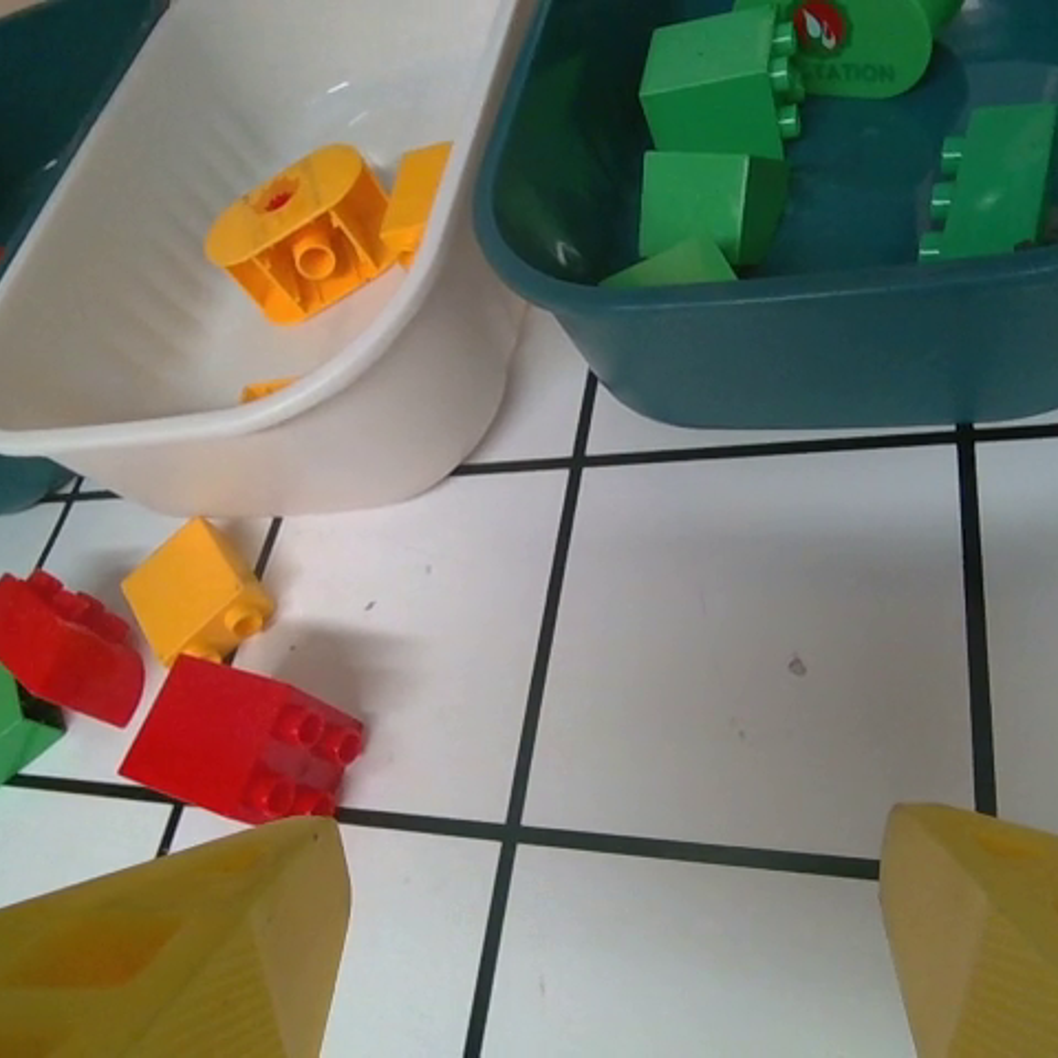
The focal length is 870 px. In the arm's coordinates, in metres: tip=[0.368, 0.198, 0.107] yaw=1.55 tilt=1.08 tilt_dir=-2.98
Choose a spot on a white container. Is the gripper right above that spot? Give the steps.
White container: pixel (109, 362)
Spot straight below the gripper: (771, 969)
Error right in the image ≈ -0.194 m
Error up in the image ≈ 0.192 m
Image right, in the arm's axes = (cos(yaw), sin(yaw)) = (cos(1.55), sin(1.55)) = (0.021, 1.000)
Image up, in the arm's axes = (-sin(yaw), cos(yaw)) = (-1.000, 0.021)
Move = error right × image right + error up × image up = -0.194 × (0.021, 1.000) + 0.192 × (-1.000, 0.021) = (-0.196, -0.190) m
Goal = tip + move = (0.368, 0.198) + (-0.196, -0.190) = (0.172, 0.008) m
Distance to move = √((-0.196)² + (-0.190)²) = 0.273 m
Lined up (within 0.02 m)? 0.273 ≥ 0.02, so no
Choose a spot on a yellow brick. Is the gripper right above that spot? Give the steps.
Yellow brick: pixel (197, 596)
Spot straight below the gripper: (771, 969)
Error right in the image ≈ -0.146 m
Error up in the image ≈ 0.101 m
Image right, in the arm's axes = (cos(yaw), sin(yaw)) = (cos(1.55), sin(1.55)) = (0.021, 1.000)
Image up, in the arm's axes = (-sin(yaw), cos(yaw)) = (-1.000, 0.021)
Move = error right × image right + error up × image up = -0.146 × (0.021, 1.000) + 0.101 × (-1.000, 0.021) = (-0.104, -0.144) m
Goal = tip + move = (0.368, 0.198) + (-0.104, -0.144) = (0.264, 0.054) m
Distance to move = √((-0.104)² + (-0.144)²) = 0.178 m
Lined up (within 0.02 m)? 0.178 ≥ 0.02, so no
